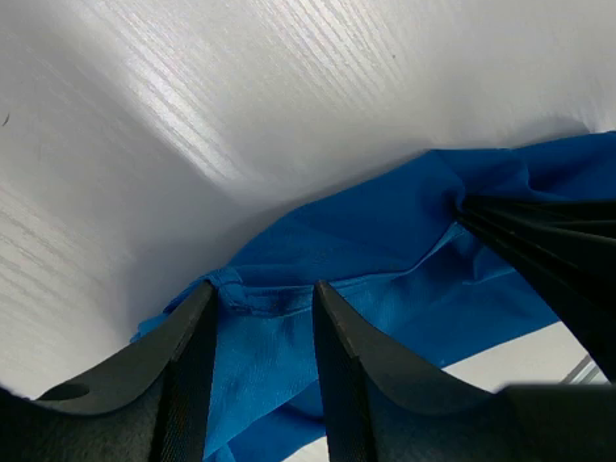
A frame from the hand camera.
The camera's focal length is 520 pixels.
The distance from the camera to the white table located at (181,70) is 16.2 cm.
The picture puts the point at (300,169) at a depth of 19.8 cm.
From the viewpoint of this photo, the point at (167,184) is 17.5 cm away.
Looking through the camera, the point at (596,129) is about 27.1 cm away.
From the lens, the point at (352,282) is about 19.3 cm away.
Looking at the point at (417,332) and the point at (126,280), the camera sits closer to the point at (126,280).
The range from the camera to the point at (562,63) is 24.0 cm.
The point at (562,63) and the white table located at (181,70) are 17.6 cm apart.
